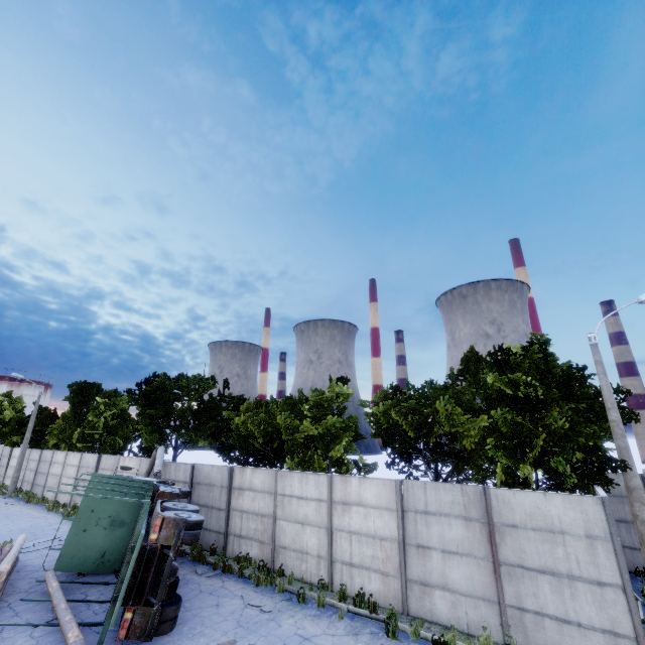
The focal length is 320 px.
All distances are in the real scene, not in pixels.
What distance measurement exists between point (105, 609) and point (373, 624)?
8261mm

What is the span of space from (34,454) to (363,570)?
34821 mm

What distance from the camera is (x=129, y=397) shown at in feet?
79.9

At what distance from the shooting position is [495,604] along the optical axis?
877cm

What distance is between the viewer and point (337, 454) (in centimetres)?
1623

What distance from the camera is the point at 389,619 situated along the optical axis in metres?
8.81

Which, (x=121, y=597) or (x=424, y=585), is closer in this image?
(x=121, y=597)

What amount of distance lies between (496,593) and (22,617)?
13.7m

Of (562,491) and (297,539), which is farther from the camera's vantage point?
(297,539)

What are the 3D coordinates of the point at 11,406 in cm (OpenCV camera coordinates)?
(-4655, 1260, 4828)

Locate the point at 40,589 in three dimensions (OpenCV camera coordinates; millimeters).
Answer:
(-9860, 9331, 11289)

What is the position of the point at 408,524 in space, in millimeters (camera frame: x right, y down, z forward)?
(2843, 6667, 10641)

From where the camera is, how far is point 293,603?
414 inches

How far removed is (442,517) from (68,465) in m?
29.3

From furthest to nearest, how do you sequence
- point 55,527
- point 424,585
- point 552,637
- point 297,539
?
point 55,527
point 297,539
point 424,585
point 552,637

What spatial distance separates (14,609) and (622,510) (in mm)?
22616

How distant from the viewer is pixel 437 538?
33.0 ft

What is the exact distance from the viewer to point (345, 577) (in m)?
11.2

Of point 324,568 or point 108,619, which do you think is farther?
point 324,568

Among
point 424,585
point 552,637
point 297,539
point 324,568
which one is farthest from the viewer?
point 297,539

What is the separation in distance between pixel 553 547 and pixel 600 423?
750 centimetres

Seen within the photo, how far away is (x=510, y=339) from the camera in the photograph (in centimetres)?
7912

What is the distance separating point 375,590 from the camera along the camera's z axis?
10508 mm
